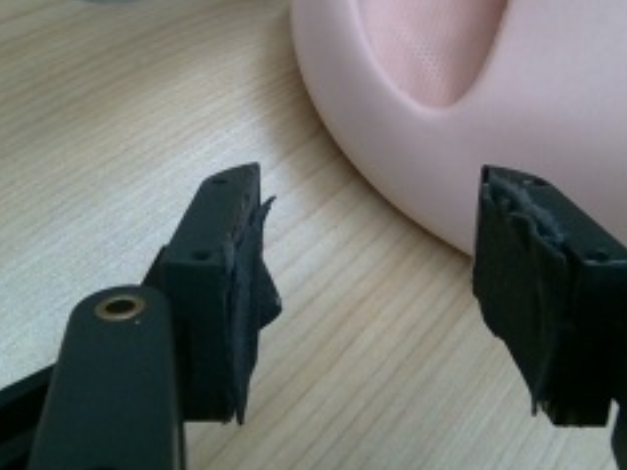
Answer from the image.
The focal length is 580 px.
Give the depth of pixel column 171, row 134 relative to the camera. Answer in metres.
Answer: Roughly 0.173 metres
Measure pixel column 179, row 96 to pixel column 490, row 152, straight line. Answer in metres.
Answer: Roughly 0.095 metres
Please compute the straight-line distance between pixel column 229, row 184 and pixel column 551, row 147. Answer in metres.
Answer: Roughly 0.088 metres
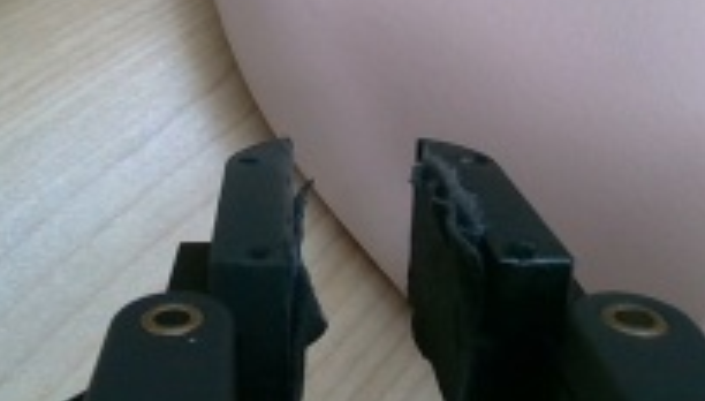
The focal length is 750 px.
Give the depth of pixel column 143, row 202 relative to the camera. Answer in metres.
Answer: Roughly 0.152 metres
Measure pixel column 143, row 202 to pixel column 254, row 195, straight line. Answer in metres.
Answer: Roughly 0.069 metres
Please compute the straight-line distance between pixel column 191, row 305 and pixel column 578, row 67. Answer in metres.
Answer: Roughly 0.084 metres
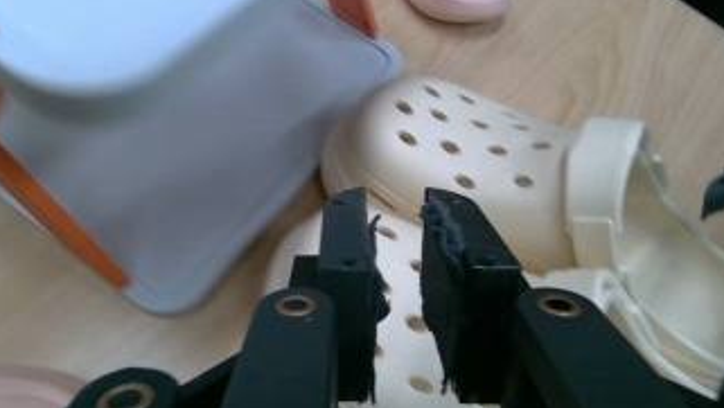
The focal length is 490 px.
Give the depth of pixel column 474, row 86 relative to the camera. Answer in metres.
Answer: Roughly 0.371 metres
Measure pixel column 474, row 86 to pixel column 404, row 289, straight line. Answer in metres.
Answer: Roughly 0.207 metres
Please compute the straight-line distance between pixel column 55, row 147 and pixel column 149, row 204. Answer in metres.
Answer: Roughly 0.062 metres
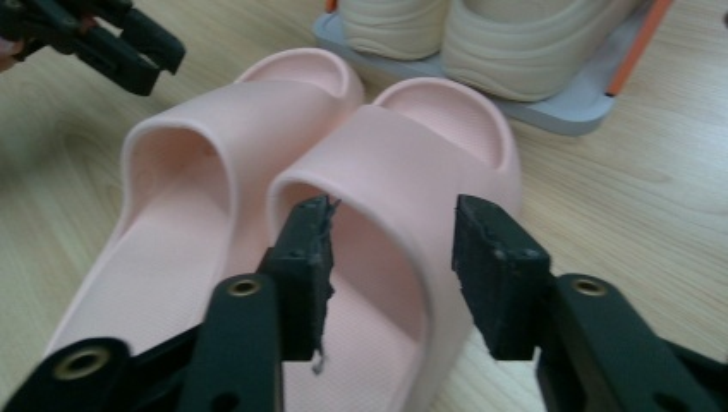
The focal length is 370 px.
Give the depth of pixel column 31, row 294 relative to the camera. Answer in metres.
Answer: Roughly 0.237 metres
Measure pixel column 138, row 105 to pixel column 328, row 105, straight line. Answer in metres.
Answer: Roughly 0.207 metres
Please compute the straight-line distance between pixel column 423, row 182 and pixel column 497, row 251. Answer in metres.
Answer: Roughly 0.079 metres
